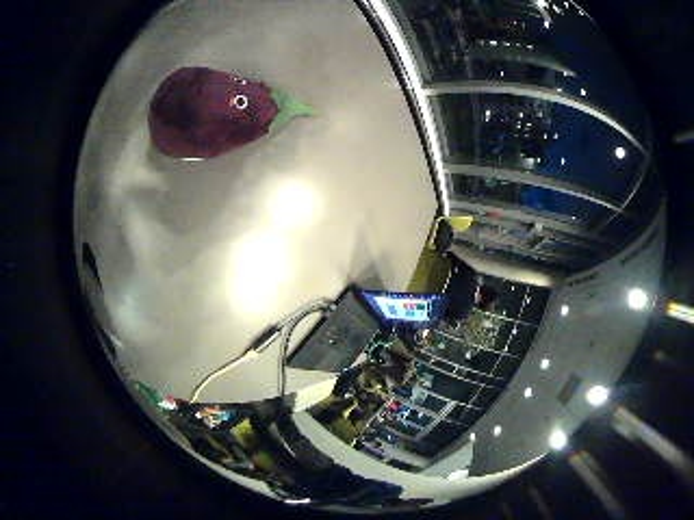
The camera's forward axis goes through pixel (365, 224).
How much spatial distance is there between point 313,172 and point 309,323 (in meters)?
0.32

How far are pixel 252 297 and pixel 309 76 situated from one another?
1.196 ft

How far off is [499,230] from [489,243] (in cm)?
68.8

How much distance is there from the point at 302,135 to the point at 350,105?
0.418 feet

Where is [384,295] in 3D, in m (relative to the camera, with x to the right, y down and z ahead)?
(0.040, 0.190, 0.359)

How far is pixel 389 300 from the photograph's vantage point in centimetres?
37.4

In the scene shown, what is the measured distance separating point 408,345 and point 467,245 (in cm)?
424.9

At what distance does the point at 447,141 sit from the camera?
86.16 inches

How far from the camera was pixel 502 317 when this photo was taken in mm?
3069

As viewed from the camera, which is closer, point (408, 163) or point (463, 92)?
point (408, 163)

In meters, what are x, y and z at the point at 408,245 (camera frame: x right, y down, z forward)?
(0.173, 0.129, 0.673)

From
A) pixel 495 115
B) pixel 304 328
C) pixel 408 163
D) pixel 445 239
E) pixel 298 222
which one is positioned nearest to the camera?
pixel 298 222

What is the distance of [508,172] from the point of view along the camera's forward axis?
1728mm

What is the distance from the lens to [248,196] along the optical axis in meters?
0.18

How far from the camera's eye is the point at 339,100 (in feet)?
0.85

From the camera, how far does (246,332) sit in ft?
0.63

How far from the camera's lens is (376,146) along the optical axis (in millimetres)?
373

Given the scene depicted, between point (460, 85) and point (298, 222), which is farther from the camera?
point (460, 85)

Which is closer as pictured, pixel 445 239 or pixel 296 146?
pixel 296 146

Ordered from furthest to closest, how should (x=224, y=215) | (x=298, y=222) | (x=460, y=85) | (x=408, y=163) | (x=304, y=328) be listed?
(x=460, y=85) → (x=408, y=163) → (x=304, y=328) → (x=298, y=222) → (x=224, y=215)

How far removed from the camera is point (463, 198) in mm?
2942

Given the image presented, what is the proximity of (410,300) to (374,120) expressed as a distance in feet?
1.41

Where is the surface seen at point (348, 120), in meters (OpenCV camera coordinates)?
(-0.039, -0.186, 0.287)
